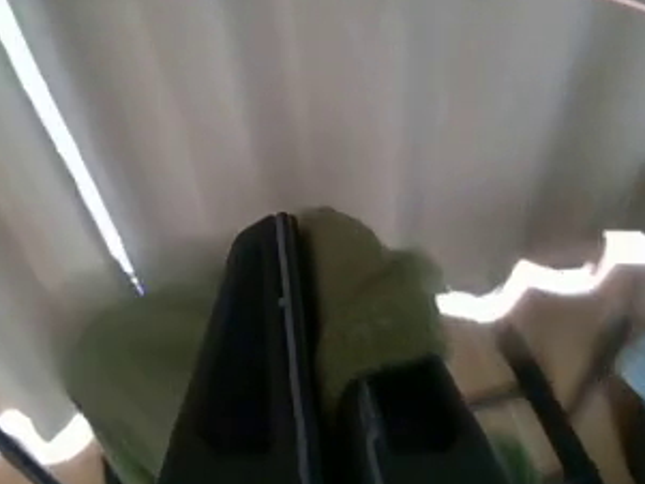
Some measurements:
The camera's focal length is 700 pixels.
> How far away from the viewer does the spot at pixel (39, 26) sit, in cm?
66.7
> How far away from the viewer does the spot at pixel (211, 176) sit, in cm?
89.6
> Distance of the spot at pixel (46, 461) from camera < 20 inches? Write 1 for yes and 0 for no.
0
